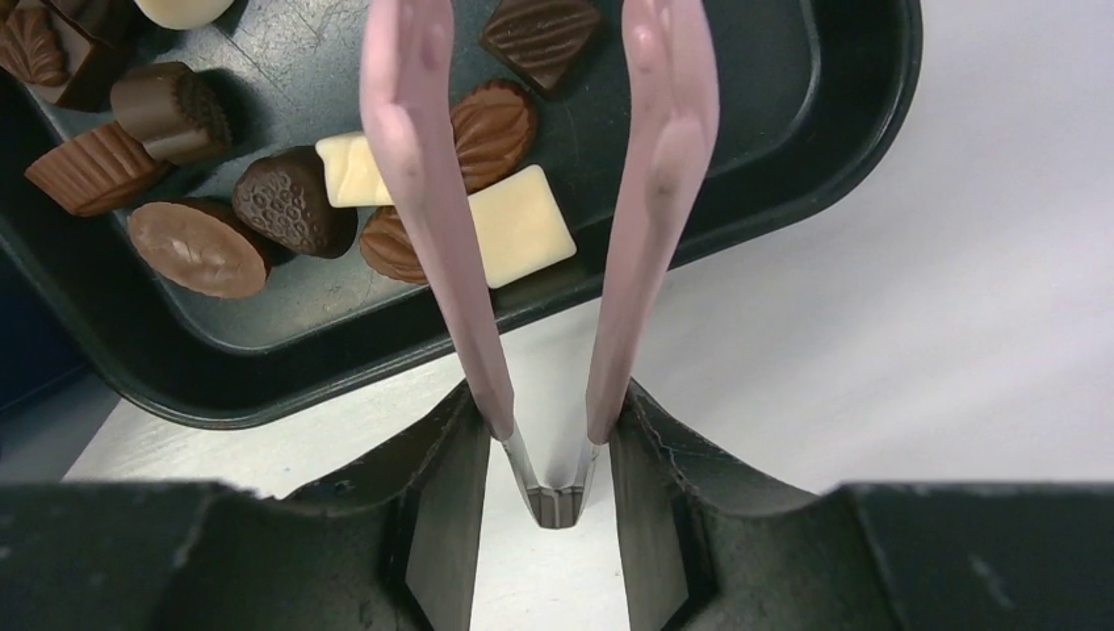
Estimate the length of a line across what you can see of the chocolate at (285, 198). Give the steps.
Real size ≈ 3.0 cm
Edge pixels: (261, 159), (322, 256)
Size in the image = √((322 - 261)² + (256 - 159)²) = 115 px
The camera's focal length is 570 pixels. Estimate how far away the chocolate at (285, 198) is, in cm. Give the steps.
Distance = focal length × real size / size in the image = 570 × 3.0 / 115 = 14.9 cm
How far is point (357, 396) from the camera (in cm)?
19.5
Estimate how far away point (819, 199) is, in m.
0.149
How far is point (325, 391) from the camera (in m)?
0.167
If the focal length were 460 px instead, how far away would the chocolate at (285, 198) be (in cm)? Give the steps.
Distance = focal length × real size / size in the image = 460 × 3.0 / 115 = 12.0 cm
